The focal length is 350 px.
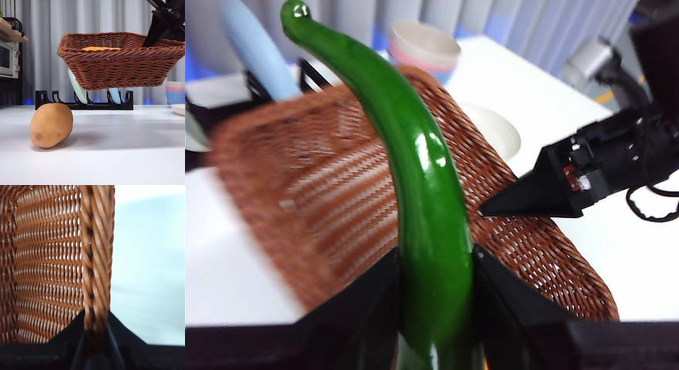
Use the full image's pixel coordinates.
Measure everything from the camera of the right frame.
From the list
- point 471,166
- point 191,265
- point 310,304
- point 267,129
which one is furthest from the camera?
point 191,265

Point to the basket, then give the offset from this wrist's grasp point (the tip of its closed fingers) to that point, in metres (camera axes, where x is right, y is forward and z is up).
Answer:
(316,200), offset (-0.104, 0.170, 0.014)

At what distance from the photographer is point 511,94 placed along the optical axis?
879mm

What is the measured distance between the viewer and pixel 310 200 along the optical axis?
0.981 feet

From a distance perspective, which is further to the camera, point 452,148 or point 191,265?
point 191,265

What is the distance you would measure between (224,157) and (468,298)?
19.5 centimetres

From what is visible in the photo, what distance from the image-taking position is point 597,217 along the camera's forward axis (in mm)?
609

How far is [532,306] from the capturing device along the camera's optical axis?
0.09 metres

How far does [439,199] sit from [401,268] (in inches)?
1.01

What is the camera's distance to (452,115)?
0.35 metres

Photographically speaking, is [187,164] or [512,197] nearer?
[512,197]

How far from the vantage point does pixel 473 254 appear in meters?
0.12

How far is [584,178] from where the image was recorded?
27.2 cm

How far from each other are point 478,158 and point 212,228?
34.4cm

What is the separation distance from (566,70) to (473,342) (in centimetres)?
24.5

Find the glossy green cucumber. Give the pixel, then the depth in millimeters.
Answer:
(424, 192), 107 millimeters

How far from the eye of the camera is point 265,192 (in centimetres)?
24.4

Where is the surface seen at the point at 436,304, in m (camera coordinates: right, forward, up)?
(0.000, 0.104, -0.035)

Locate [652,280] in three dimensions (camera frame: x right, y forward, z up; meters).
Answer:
(0.328, 0.538, -0.145)
